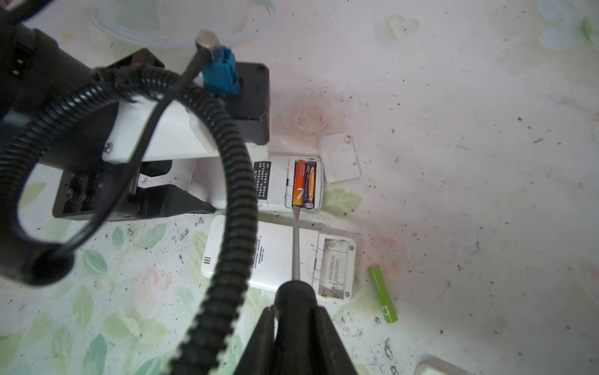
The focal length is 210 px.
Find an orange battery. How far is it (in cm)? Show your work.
Pixel: (299, 183)
Edges: (296, 206), (301, 160)
Span in the image = sqrt((301 - 296)^2 + (206 - 160)^2) = 46 px
Real span: about 4.3 cm
Depth = focal length * real span / span in the image = 210 * 4.3 / 46 = 19.6 cm
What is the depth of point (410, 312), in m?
0.182
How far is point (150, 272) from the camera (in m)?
0.213
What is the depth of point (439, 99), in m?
0.225
